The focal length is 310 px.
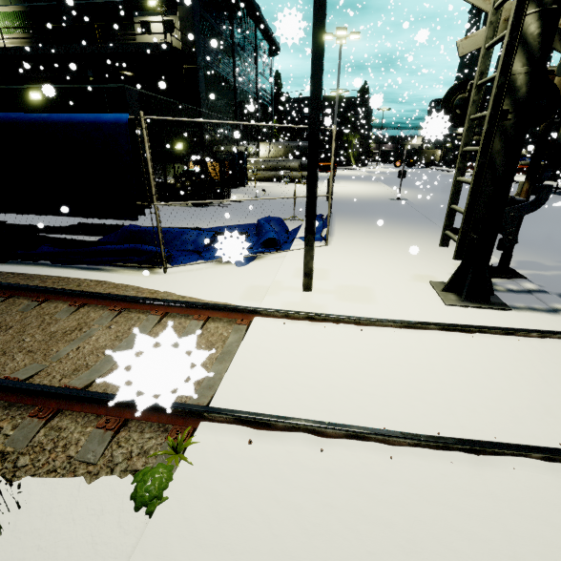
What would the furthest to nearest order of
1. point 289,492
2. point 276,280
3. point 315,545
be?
point 276,280 > point 289,492 > point 315,545

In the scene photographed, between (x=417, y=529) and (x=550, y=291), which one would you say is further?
(x=550, y=291)

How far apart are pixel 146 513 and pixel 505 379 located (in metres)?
3.88

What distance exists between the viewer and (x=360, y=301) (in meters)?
5.42

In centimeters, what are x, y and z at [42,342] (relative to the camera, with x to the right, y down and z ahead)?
(-331, 86, 435)

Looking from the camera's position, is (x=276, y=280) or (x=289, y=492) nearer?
(x=289, y=492)

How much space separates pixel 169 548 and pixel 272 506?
718mm

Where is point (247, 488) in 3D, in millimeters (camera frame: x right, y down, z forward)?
(-254, 1624, 2387)

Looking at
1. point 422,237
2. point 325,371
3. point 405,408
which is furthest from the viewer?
point 422,237

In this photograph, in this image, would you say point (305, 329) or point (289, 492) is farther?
point (305, 329)

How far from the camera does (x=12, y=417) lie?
3129mm

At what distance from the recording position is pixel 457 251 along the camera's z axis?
16.3ft

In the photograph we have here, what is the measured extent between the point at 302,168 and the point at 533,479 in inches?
1288

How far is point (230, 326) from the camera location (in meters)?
4.83

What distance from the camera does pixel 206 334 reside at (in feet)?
15.2

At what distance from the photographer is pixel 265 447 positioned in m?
2.71

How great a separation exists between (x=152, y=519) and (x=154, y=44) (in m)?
21.4

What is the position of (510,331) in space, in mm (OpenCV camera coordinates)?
(3349, 740, 4327)

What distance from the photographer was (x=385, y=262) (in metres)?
7.34

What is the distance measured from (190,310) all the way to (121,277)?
2750 millimetres

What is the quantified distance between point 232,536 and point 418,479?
4.90 feet

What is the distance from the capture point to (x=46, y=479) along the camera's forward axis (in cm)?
262

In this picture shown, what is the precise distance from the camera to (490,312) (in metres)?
5.04
